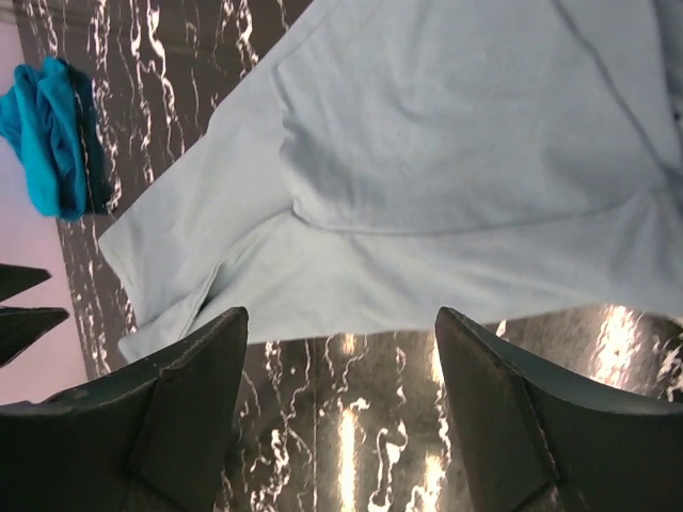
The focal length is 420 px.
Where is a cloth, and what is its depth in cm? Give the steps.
Location: (38, 116)
Edge pixels: (42, 213), (45, 58)
Size in the image = √((45 - 42)² + (213 - 58)²) = 155 px
Physical size ≈ 21.9 cm
Distance = focal length · physical size / size in the image = 420 · 21.9 / 155 = 59.3 cm
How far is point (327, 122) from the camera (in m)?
0.304
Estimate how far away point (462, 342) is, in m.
0.119
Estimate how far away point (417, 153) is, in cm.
26.8
